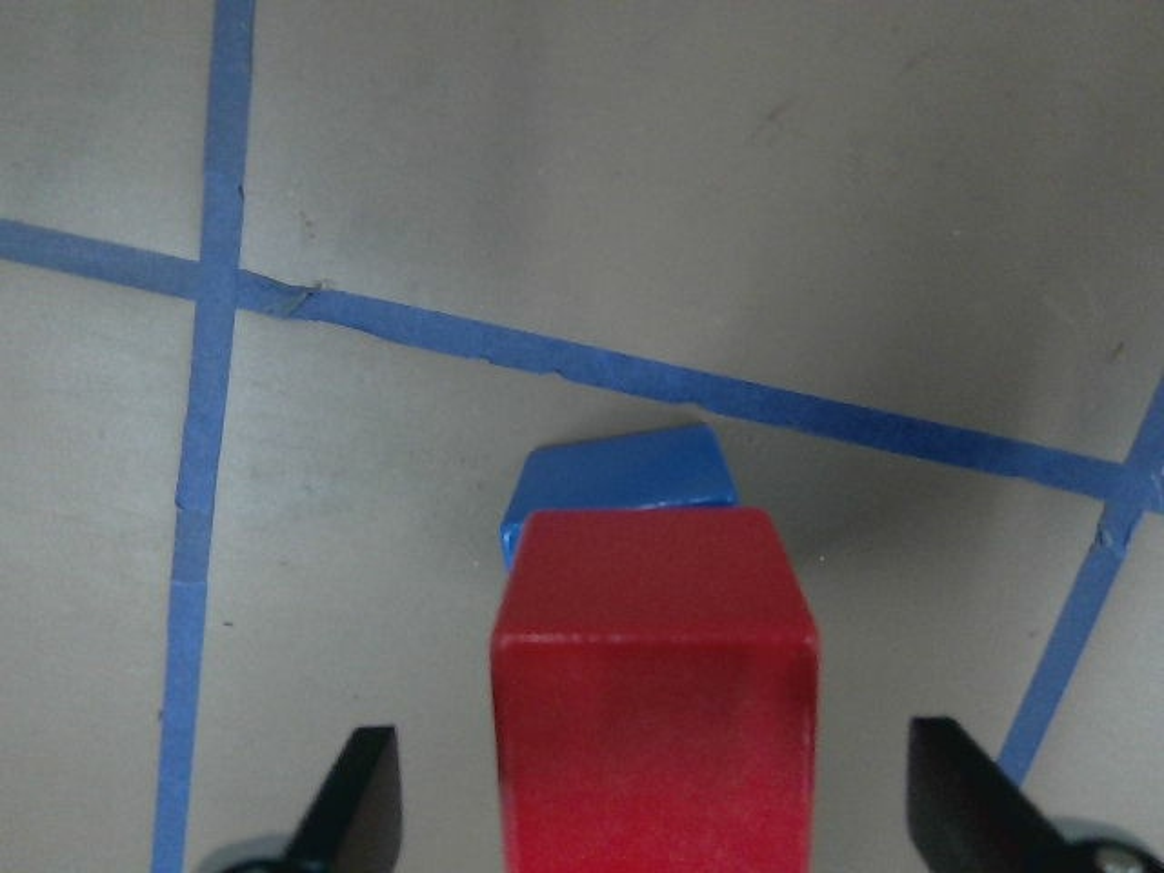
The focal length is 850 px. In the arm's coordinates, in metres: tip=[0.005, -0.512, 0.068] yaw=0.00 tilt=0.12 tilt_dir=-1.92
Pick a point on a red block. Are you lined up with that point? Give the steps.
Red block: at (657, 632)
Where the gripper would land: (647, 741)
Error right in the image ~ 0.000 m
Error up in the image ~ 0.038 m
Image right, in the arm's axes = (cos(yaw), sin(yaw)) = (cos(0.00), sin(0.00)) = (1.000, 0.000)
Image up, in the arm's axes = (-sin(yaw), cos(yaw)) = (0.000, 1.000)
Move = error right * image right + error up * image up = 0.000 * (1.000, 0.000) + 0.038 * (0.000, 1.000) = (0.000, 0.038) m
Goal = tip + move = (0.005, -0.512) + (0.000, 0.038) = (0.005, -0.474) m
Length of the move = sqrt(0.000**2 + 0.038**2) = 0.038 m
Lined up (within 0.02 m)? 0.038 >= 0.02, so no
